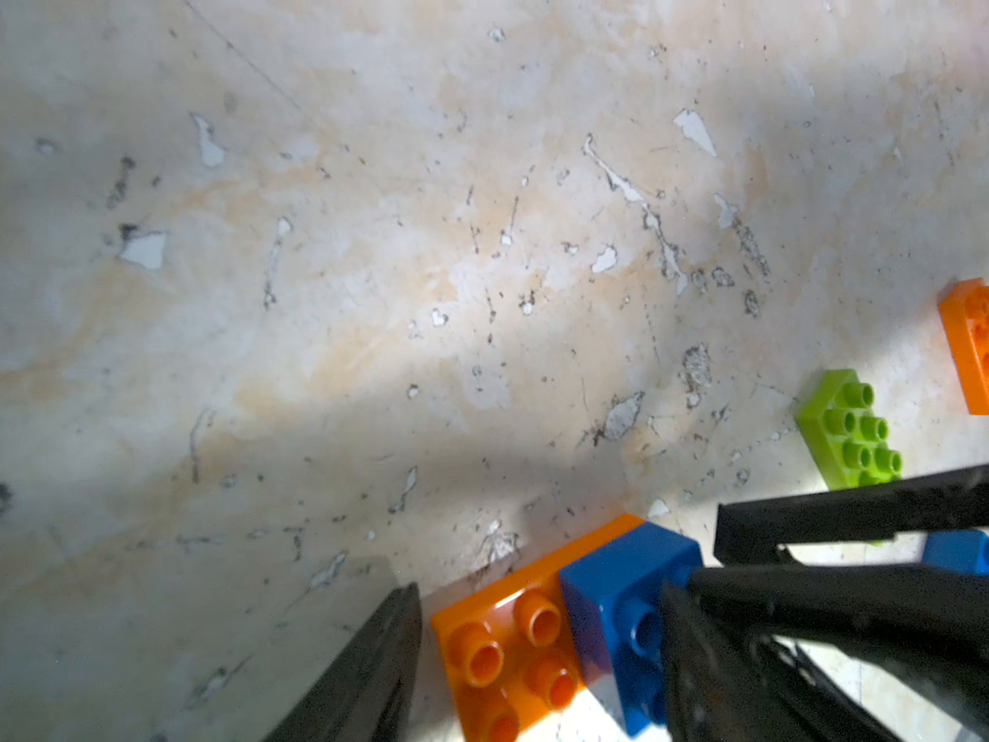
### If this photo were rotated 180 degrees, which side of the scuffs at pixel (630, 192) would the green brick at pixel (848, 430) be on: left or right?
left

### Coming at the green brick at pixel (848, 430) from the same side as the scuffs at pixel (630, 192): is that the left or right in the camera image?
left

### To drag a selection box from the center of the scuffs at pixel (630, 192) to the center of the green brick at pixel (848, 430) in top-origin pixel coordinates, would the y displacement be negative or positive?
positive

